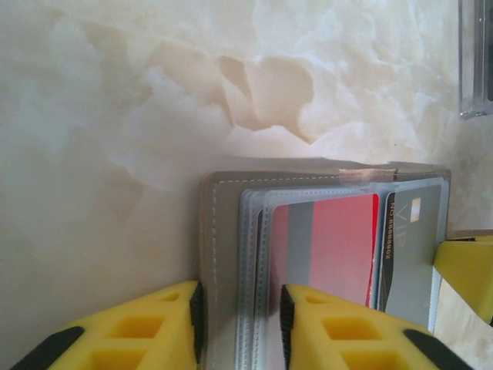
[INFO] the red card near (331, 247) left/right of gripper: right
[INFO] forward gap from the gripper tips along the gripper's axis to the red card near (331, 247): 1.0 inches
